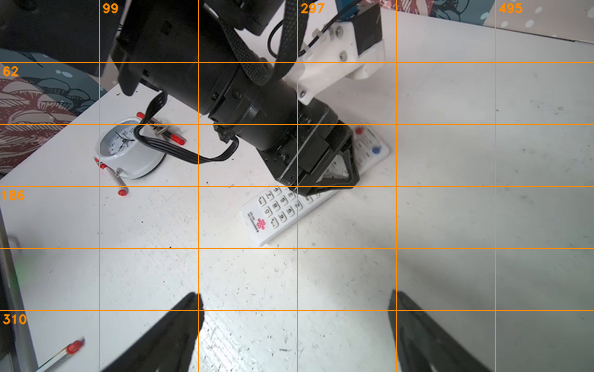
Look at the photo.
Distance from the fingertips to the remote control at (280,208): 0.159 metres.
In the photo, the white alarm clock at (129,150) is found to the left of the gripper.
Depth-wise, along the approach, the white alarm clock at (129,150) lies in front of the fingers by 0.223 metres.
